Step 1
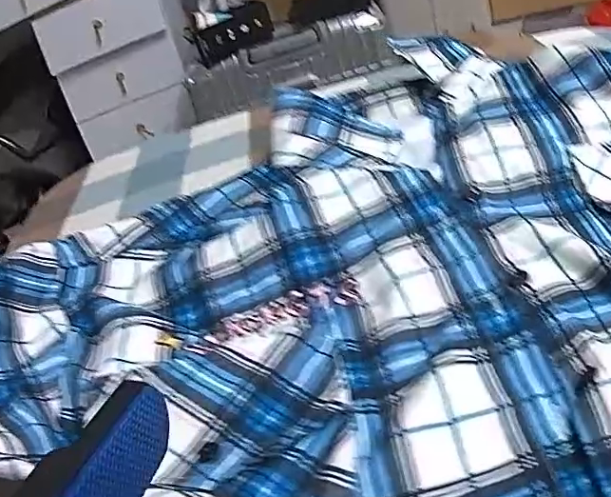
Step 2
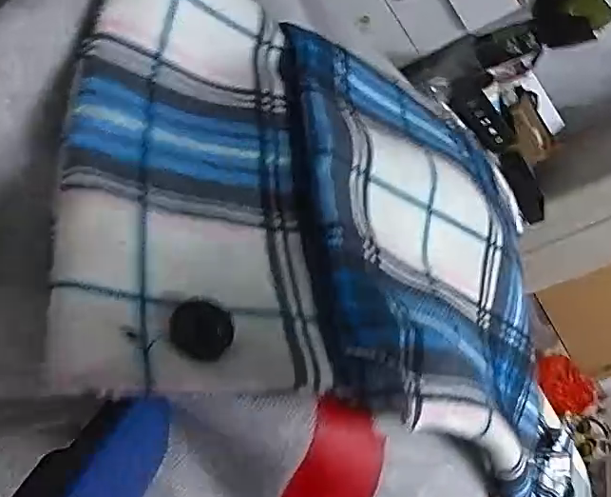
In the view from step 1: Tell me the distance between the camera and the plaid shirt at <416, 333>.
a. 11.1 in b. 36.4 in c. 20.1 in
a.
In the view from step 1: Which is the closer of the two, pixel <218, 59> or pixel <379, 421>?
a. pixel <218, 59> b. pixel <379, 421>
b.
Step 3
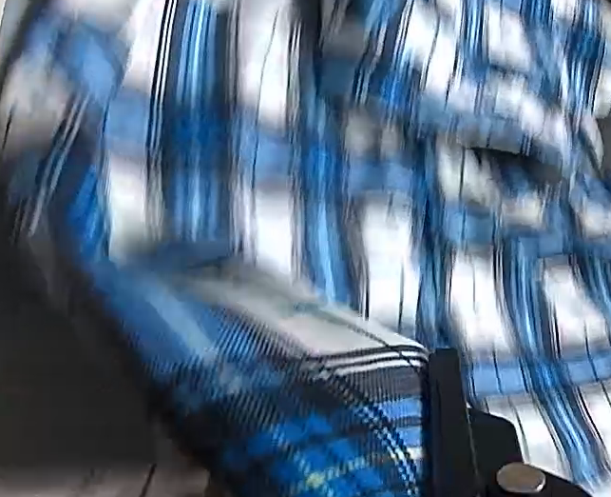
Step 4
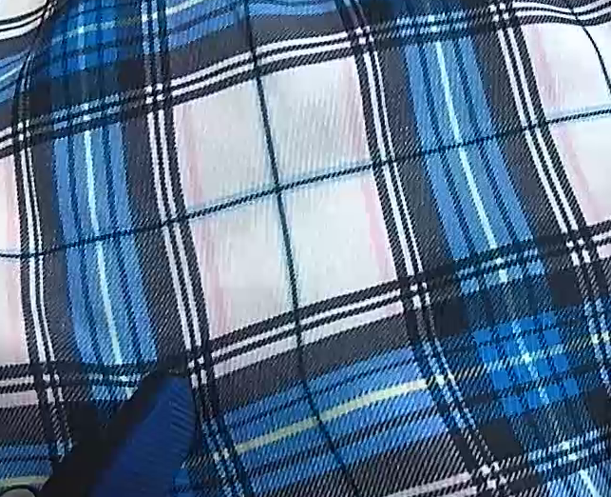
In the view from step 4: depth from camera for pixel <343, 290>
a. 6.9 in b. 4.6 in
b.
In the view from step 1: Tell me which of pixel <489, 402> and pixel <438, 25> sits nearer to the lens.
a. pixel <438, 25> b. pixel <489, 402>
b.
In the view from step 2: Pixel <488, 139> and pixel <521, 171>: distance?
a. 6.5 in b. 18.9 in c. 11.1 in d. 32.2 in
a.
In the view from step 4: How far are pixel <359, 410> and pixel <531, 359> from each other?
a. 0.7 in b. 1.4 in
b.
